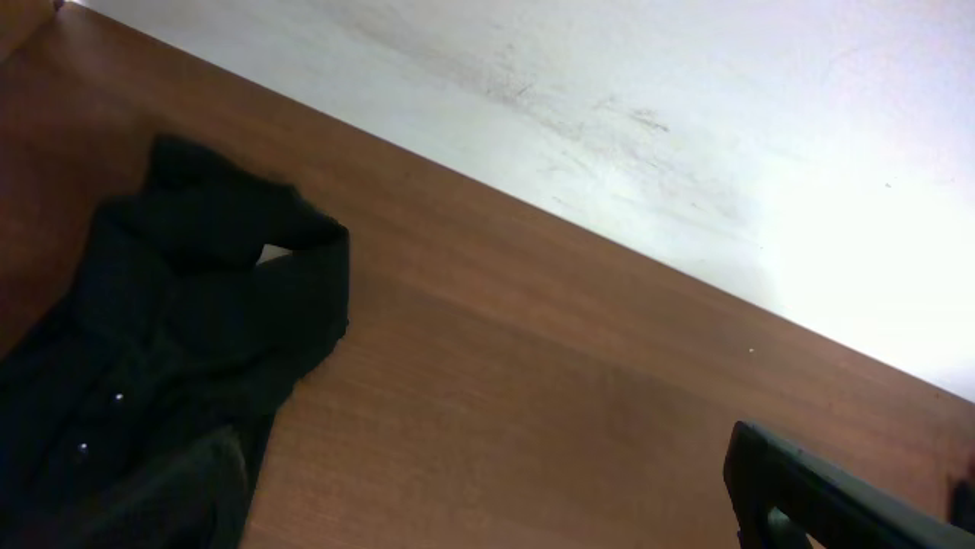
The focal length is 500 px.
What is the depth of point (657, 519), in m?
0.480
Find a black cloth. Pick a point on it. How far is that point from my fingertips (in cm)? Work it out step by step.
Where the fingertips would meet: at (483, 452), depth ≈ 9.5 cm
Black cloth: at (168, 356), depth ≈ 33.0 cm
Ahead = object depth - fingertip depth = 33.0 - 9.5 = 23.5 cm
Right of the fingertips ≈ -21.5 cm
Down from the fingertips ≈ 2.0 cm
Total distance = sqrt(ahead^2 + right^2 + down^2) = sqrt(23.5^2 + (-21.5)^2 + 2.0^2) = 31.9 cm
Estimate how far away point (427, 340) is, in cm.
46.4
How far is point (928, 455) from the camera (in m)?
0.660
